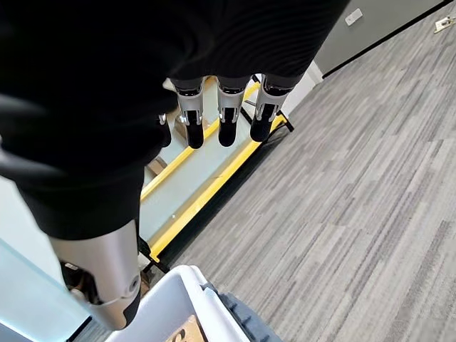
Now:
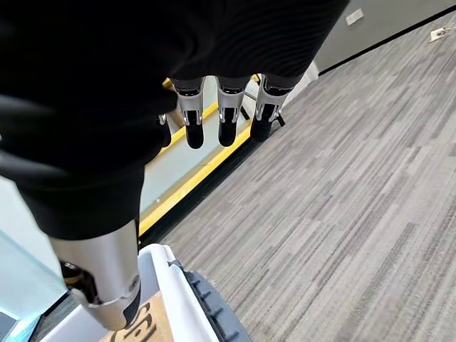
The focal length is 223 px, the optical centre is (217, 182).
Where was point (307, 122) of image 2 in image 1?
[317, 125]
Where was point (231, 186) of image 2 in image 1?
[245, 196]
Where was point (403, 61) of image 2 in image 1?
[410, 55]
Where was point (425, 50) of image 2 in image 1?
[432, 41]
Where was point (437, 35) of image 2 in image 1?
[442, 25]
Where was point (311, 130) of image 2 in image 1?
[322, 132]
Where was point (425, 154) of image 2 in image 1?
[448, 147]
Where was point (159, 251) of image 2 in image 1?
[189, 273]
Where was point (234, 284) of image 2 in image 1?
[261, 299]
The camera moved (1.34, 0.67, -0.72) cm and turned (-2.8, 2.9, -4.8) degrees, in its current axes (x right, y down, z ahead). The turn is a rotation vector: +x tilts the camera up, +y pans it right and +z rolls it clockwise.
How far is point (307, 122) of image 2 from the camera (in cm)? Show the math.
Match in image 1: (317, 125)
Lens distortion: small
Corrected for the turn = (317, 125) rotated by (2.8, -2.9, 4.8) degrees = (310, 123)
Shift in x = 310 − 307 = 3 px, too small to triangulate
Depth ≈ 142.3 cm
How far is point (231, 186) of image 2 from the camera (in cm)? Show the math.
Match in image 1: (245, 196)
Lens distortion: small
Corrected for the turn = (245, 196) rotated by (2.8, -2.9, 4.8) degrees = (233, 187)
Shift in x = 233 − 231 = 2 px, too small to triangulate
Depth ≈ 139.0 cm
